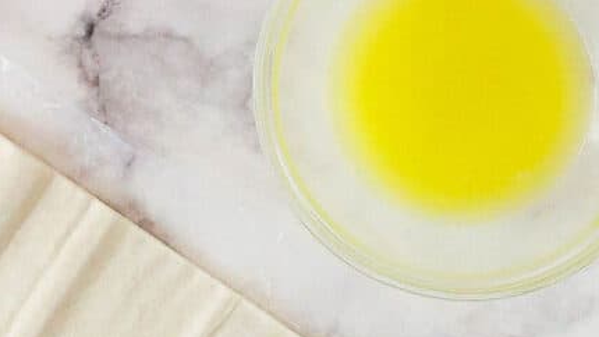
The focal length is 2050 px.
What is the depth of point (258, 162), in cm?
74.9
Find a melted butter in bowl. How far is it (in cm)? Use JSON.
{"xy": [463, 85], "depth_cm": 73.5}
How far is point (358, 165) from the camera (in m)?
0.745
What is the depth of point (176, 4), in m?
0.750
